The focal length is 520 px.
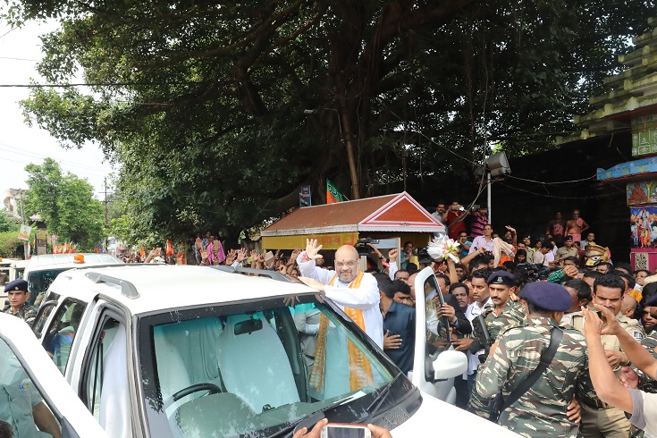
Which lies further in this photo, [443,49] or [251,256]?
[443,49]

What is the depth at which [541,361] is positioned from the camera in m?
2.80

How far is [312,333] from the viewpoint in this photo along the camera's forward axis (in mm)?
2915

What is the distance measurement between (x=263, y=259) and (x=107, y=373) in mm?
8207

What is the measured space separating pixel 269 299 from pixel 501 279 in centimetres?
285

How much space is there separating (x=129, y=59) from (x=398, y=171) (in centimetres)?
856

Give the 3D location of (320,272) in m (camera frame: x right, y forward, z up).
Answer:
(-0.09, 5.55, -0.58)

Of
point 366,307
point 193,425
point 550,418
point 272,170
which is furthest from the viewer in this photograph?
point 272,170

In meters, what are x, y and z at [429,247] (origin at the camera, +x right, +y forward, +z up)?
(1.51, 7.87, -0.43)

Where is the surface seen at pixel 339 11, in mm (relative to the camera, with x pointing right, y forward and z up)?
(234, 12502, 4843)

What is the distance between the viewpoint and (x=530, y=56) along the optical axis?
1303cm

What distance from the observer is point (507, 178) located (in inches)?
611

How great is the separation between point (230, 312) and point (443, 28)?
12.9 m

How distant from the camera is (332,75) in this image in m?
13.4

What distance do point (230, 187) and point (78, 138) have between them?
564cm

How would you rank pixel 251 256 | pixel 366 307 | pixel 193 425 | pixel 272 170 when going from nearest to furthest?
pixel 193 425 → pixel 366 307 → pixel 251 256 → pixel 272 170

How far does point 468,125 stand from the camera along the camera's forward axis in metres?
15.4

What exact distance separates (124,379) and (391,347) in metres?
2.63

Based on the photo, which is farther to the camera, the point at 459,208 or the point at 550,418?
the point at 459,208

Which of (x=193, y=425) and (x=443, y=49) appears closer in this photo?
(x=193, y=425)

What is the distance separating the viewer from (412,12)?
492 inches

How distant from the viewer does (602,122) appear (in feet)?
40.4

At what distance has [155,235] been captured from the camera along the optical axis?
56.0 ft
